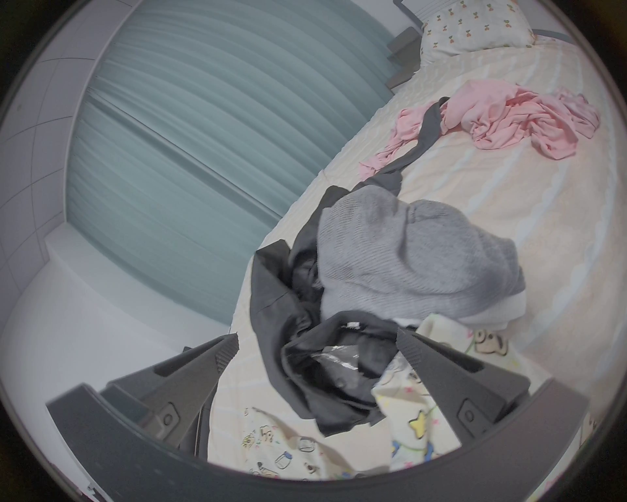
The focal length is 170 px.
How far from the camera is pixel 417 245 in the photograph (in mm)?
149

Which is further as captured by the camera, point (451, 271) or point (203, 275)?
point (203, 275)

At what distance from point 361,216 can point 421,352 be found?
0.143 meters

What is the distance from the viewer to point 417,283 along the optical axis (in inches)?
4.88

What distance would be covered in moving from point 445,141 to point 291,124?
1036 millimetres

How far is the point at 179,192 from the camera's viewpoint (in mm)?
1076

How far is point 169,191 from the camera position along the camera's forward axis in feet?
3.456

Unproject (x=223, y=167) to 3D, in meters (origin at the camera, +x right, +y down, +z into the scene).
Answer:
(-0.634, -0.596, 1.040)

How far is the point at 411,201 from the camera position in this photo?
0.838 feet

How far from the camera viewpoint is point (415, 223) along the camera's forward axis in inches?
6.93

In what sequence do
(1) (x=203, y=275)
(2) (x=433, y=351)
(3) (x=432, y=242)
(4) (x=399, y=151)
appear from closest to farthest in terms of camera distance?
(2) (x=433, y=351), (3) (x=432, y=242), (4) (x=399, y=151), (1) (x=203, y=275)

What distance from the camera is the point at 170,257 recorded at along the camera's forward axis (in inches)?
54.11

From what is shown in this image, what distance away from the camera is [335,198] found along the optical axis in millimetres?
277

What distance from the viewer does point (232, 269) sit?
1.554 metres

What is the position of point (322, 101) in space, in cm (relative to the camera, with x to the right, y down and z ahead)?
(6.0, -99.5, 89.3)

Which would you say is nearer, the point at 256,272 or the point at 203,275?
the point at 256,272

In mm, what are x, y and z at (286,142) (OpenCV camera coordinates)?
(-179, -735, 1024)

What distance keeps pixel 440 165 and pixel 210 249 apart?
1.649 meters

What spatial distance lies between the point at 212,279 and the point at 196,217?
691 mm

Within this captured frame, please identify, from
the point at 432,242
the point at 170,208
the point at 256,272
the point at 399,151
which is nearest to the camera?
the point at 432,242

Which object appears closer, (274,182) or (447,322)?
(447,322)

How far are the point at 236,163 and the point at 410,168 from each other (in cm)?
114.4

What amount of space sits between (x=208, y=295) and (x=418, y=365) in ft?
6.861
